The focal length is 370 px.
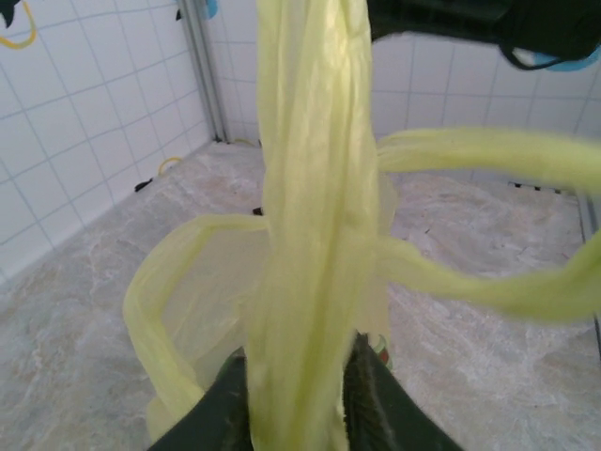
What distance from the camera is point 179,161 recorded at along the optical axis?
819 mm

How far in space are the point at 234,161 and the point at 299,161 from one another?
2.257 feet

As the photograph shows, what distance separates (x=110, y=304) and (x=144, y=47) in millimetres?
487

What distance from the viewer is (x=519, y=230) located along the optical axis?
0.511 meters

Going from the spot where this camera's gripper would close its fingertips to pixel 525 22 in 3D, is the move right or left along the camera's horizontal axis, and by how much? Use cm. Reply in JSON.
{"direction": "right", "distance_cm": 7.7}

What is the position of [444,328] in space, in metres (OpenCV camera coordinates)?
(0.158, 0.109, 0.398)

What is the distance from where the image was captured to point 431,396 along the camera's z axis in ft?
1.118

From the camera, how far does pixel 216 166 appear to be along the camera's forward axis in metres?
0.745

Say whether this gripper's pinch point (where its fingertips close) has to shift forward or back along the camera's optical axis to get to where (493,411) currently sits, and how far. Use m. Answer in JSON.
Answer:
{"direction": "forward", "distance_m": 0.230}

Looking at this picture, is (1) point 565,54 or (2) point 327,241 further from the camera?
(1) point 565,54

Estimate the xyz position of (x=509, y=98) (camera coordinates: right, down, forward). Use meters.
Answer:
(0.345, -0.212, 0.599)

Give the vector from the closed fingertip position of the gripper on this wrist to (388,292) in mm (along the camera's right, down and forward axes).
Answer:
(106, 46, 349)

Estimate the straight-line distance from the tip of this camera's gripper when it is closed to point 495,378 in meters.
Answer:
0.334

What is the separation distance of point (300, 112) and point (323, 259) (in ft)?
0.122

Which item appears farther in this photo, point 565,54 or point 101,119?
point 101,119

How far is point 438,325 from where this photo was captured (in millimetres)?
402

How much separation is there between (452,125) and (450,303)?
37.6 centimetres

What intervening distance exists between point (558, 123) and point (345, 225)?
66.3cm

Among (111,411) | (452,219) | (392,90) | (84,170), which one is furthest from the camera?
(392,90)

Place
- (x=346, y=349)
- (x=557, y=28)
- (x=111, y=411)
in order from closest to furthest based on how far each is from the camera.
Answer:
(x=346, y=349)
(x=557, y=28)
(x=111, y=411)

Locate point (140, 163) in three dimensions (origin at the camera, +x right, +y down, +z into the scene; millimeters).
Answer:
(-317, -128, 730)

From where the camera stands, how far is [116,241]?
0.575 metres

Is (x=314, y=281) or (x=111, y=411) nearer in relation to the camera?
(x=314, y=281)

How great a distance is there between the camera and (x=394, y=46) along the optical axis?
2.066ft

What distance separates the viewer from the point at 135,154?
0.714m

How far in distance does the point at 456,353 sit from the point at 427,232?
19.7cm

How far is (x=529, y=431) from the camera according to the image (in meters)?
0.310
